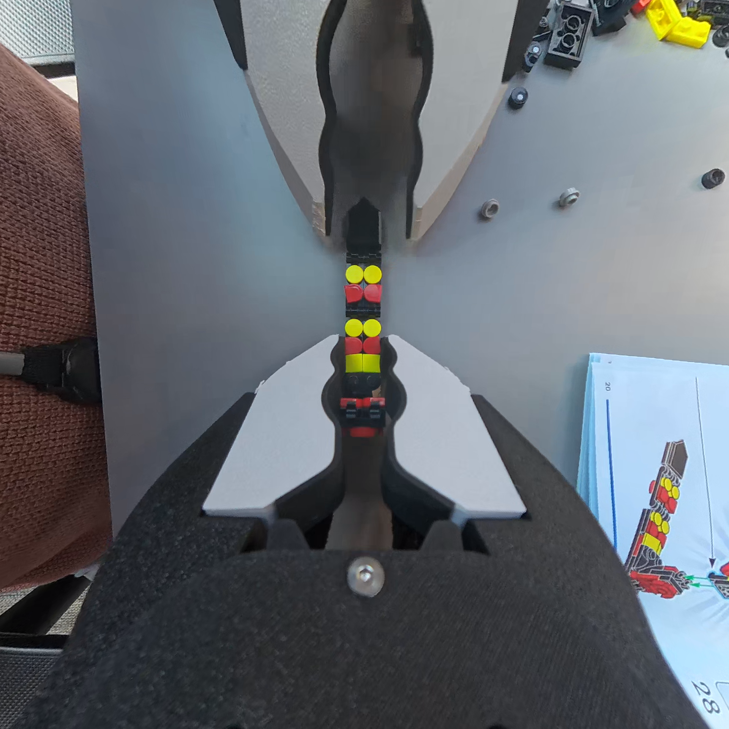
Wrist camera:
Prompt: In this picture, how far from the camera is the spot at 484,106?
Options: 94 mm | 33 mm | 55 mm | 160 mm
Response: 94 mm

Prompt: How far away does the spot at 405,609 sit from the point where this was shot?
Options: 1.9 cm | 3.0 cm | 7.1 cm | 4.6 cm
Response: 4.6 cm

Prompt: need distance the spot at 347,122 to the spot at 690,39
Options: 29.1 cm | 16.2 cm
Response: 16.2 cm

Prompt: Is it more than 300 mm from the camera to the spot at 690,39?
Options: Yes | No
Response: No

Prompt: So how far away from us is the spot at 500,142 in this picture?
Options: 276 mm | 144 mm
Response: 144 mm

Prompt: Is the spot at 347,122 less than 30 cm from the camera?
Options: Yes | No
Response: Yes

